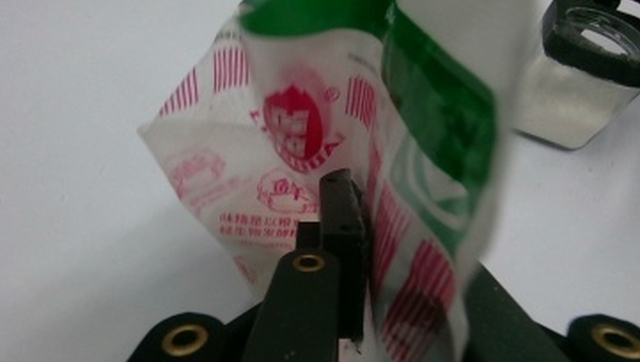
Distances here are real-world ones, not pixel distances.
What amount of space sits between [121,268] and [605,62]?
0.305m

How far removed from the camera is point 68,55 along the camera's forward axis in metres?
0.285

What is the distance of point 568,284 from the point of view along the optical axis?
229 millimetres

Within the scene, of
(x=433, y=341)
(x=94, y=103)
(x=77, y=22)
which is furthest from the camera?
(x=77, y=22)

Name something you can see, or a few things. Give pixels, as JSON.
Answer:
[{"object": "bag", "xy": [328, 142]}]

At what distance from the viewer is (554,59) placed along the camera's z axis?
0.249m

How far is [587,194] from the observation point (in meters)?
0.275

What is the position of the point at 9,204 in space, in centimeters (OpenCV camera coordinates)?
(-16.7, 1.3, 20.7)

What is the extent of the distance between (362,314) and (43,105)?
0.884ft

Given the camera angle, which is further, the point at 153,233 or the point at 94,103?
the point at 94,103

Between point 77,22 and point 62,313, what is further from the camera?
point 77,22

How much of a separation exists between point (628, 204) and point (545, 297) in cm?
11.8

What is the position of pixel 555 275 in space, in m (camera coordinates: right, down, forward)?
(0.143, 0.058, 0.231)

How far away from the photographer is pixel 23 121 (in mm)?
244

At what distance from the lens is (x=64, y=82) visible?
0.880 feet

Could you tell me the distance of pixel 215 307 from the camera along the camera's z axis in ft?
0.621

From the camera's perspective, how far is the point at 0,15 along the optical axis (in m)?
0.300

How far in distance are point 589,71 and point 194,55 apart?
0.923 feet
